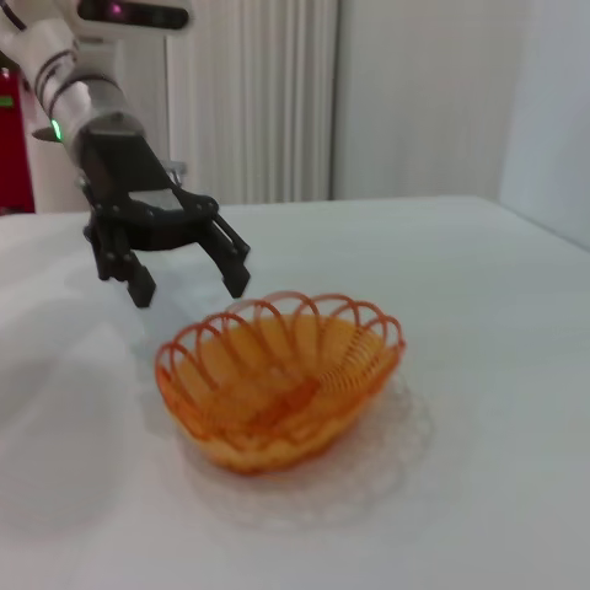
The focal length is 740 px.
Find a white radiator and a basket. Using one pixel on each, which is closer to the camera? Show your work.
White radiator: pixel (251, 73), depth ≈ 162.9 cm
Basket: pixel (268, 380), depth ≈ 47.7 cm
Comparison: 47.7 < 162.9
Closer to the camera: basket
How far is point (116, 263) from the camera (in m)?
0.454
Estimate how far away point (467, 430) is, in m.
0.447
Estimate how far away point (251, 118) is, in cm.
166.8
